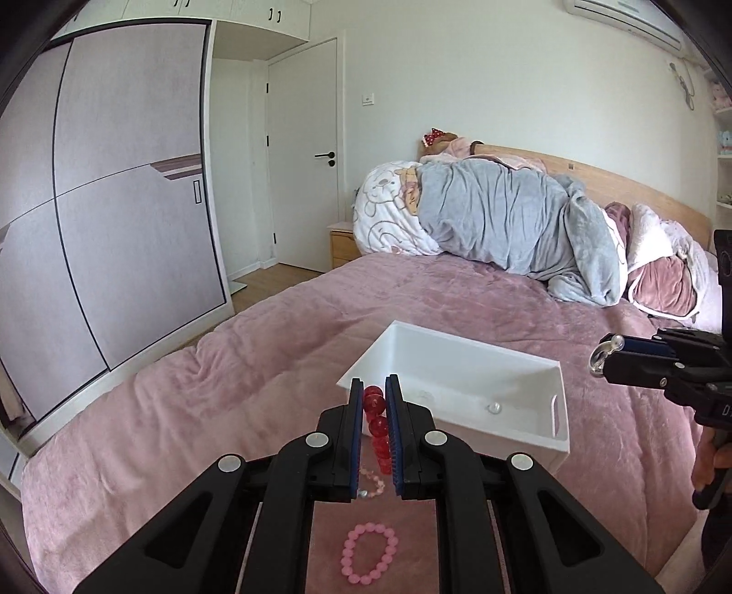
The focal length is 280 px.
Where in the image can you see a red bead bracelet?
[378,425]

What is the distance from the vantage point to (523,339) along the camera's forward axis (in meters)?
0.579

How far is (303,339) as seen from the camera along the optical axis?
1.790ft

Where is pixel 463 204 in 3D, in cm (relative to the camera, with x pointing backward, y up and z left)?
(-92.5, 39.7, -34.8)

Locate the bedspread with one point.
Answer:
(183,411)

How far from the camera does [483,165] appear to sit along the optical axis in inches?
36.83

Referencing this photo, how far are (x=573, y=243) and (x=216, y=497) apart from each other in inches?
39.47

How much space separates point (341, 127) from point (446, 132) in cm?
78.7

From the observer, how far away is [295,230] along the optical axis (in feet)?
7.788

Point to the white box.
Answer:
(526, 366)

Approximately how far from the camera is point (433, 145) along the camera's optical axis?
135.8 cm

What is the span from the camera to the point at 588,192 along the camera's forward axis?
97.8 centimetres

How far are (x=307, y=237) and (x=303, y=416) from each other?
2147 millimetres

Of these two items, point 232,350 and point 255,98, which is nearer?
point 232,350

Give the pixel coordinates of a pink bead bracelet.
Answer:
(369, 553)

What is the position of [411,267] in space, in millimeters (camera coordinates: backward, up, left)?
(-936, 156, -150)

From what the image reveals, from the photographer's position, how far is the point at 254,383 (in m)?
0.436

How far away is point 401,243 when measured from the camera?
1.032 m

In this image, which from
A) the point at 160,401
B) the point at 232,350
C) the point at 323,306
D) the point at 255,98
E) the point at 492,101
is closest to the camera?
the point at 160,401

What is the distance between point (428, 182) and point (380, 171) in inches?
10.05

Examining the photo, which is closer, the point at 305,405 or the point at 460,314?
the point at 305,405
